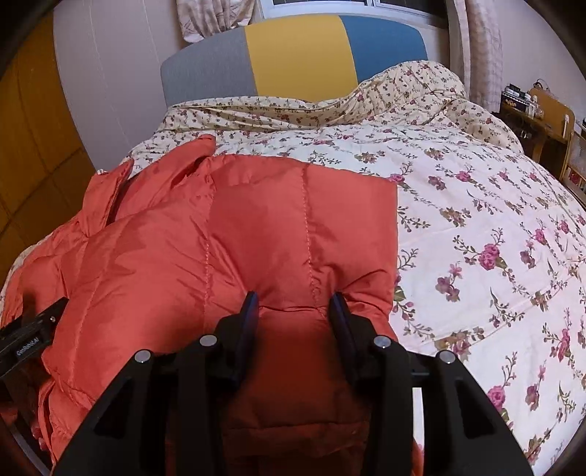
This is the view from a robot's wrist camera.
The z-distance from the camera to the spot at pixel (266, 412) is 3.0 in.
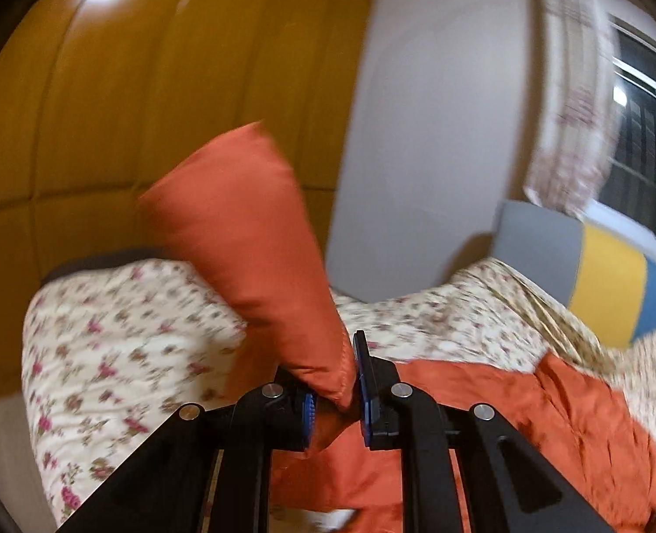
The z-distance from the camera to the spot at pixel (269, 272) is 2.5 in.
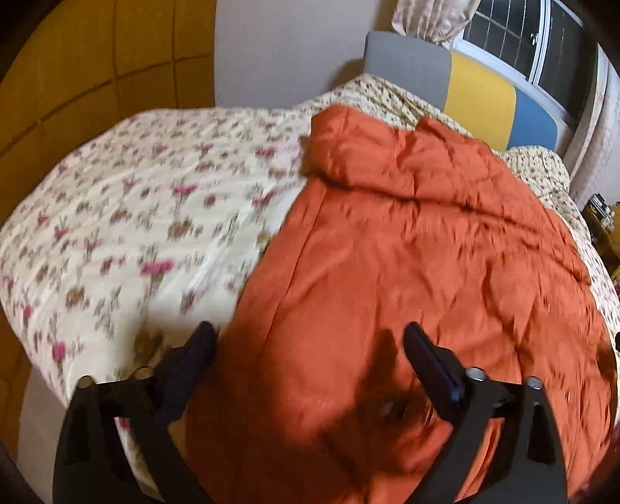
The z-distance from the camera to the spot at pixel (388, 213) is 7.2 in.
